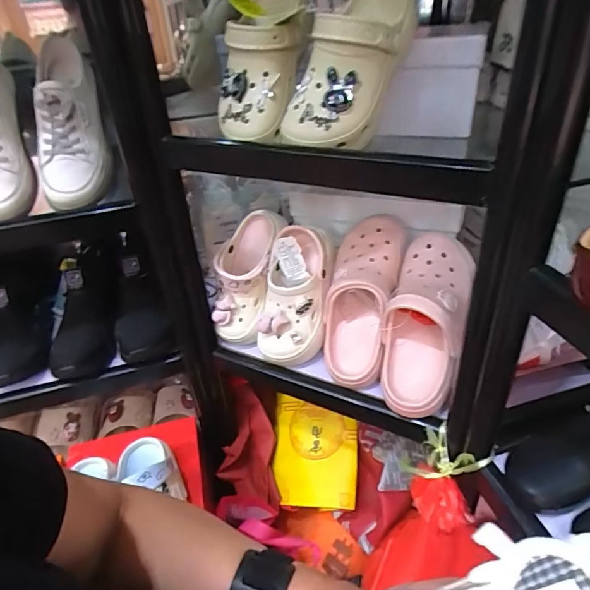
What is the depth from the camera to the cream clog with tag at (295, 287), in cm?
69.6
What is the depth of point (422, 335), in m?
0.565
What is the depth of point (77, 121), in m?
0.564
